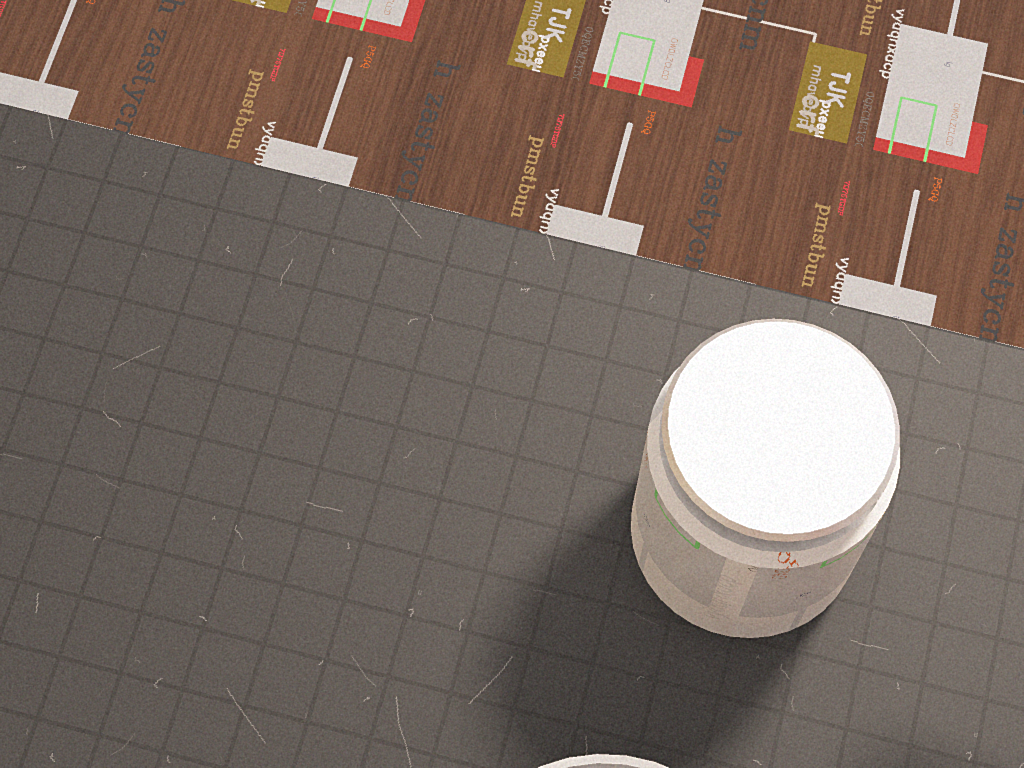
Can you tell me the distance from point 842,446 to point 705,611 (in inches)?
3.79

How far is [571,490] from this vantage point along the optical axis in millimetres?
773

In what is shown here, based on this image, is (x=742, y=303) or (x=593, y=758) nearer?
(x=593, y=758)

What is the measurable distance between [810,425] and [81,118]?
116.8 centimetres

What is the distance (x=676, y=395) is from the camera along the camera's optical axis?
2.194 feet

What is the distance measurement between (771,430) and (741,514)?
3.0 cm

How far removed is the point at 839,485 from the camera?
658mm

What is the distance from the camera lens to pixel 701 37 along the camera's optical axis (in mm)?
1754

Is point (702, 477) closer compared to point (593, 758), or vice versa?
point (702, 477)

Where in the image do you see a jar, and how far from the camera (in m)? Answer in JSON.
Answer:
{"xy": [763, 477], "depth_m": 0.659}

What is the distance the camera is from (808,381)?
2.201 feet

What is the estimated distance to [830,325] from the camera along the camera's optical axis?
799mm

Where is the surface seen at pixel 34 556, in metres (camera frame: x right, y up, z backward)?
(-0.173, -0.063, -0.761)

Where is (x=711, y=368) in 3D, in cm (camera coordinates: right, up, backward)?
(6.4, 0.5, -67.2)

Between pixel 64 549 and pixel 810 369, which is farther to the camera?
pixel 64 549

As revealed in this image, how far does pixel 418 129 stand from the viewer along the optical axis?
67.65 inches

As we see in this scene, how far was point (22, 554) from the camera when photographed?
761mm

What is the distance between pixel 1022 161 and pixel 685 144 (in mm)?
275
